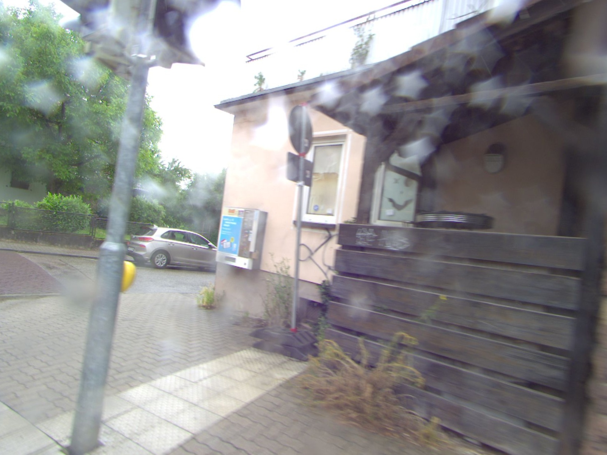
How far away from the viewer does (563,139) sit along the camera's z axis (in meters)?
2.63

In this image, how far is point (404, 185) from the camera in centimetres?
527

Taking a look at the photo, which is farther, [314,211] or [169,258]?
[169,258]

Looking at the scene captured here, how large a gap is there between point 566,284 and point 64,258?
13166 millimetres

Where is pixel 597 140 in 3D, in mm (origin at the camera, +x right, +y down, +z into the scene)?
(1888, -537, 2505)

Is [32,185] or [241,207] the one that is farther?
[32,185]

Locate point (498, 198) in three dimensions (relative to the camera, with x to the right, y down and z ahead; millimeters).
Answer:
(2229, -319, 4400)

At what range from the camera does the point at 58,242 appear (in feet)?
45.4

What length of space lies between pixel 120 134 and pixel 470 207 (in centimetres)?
1927

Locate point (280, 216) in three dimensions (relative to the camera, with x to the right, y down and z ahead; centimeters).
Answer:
(-41, -18, 654)

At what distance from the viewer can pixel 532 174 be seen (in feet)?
13.7

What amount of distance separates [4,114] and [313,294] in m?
20.9

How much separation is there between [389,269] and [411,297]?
0.29m

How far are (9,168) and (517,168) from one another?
80.2ft

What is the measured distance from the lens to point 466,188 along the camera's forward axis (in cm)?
462

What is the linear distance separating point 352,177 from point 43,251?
1158 cm

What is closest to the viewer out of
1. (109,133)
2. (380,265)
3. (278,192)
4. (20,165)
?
(380,265)

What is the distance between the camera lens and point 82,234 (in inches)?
661

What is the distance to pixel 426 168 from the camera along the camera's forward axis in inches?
179

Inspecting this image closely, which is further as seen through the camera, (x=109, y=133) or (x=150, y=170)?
(x=150, y=170)

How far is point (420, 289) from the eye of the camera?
123 inches

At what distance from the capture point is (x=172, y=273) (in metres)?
12.4

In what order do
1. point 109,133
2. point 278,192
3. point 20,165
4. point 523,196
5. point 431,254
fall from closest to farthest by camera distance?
1. point 431,254
2. point 523,196
3. point 278,192
4. point 109,133
5. point 20,165
